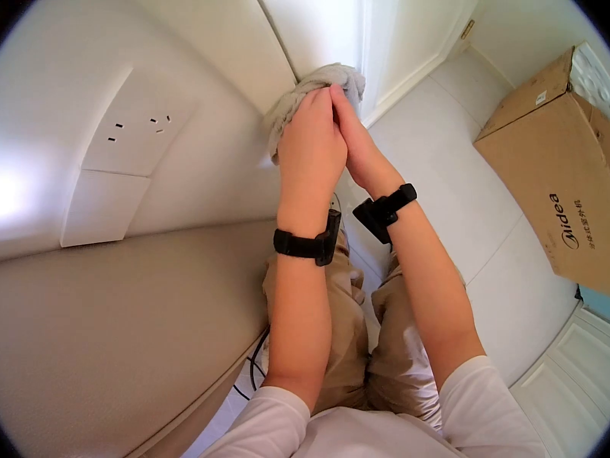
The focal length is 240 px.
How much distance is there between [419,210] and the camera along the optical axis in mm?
266

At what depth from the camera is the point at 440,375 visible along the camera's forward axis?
8.75 inches

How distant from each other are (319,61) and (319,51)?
0.02 meters

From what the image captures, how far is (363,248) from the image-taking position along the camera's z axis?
86.5 cm

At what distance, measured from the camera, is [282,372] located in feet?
0.88

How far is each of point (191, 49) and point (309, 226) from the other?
0.659ft

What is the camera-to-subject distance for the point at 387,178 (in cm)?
26.6

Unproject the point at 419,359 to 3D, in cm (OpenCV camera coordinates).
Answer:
(19.3, 21.6, 31.2)

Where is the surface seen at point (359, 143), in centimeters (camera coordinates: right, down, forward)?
(6.5, -10.3, 26.3)

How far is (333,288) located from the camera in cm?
32.6

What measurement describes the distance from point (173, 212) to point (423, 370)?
450mm

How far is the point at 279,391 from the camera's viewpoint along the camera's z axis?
0.24m

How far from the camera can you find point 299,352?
0.864ft

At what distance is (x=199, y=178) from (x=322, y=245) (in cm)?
16.7

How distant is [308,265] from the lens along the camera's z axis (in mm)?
250

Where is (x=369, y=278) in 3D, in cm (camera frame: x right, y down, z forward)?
(26.2, 20.0, 91.8)
